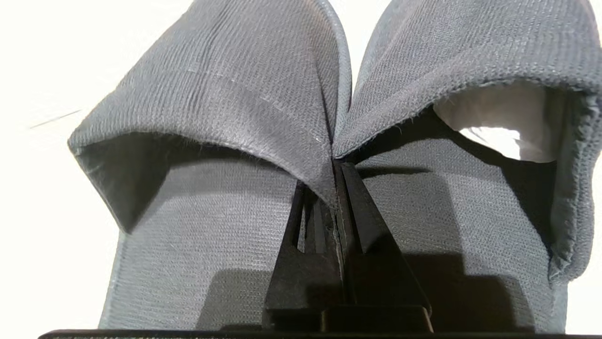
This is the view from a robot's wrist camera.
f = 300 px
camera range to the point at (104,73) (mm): 194
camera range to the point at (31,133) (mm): 198
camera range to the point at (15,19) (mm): 212
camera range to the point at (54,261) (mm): 183
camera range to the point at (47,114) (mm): 197
